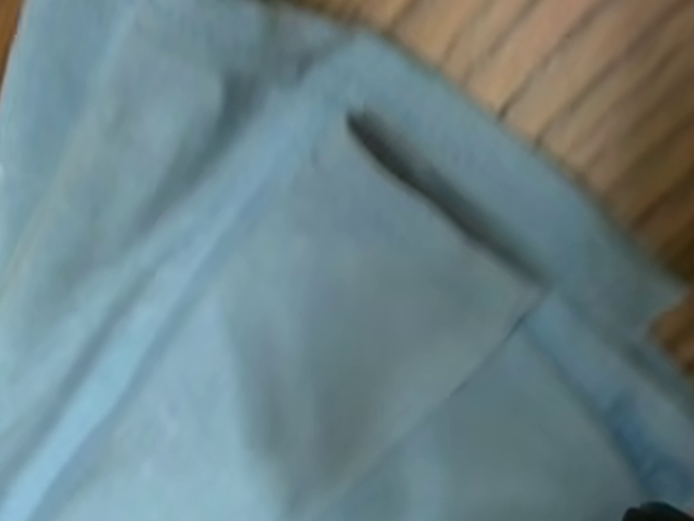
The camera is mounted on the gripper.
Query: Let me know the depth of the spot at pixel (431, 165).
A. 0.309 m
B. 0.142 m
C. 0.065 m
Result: B. 0.142 m
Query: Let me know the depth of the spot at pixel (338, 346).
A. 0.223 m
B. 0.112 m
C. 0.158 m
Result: C. 0.158 m
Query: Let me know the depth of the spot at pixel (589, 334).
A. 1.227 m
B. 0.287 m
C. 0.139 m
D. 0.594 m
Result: C. 0.139 m
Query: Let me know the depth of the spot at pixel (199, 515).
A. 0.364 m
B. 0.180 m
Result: B. 0.180 m
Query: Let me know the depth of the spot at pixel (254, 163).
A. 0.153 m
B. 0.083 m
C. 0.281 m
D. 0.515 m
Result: A. 0.153 m
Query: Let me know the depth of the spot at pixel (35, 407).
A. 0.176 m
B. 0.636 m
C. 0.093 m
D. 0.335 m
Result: A. 0.176 m
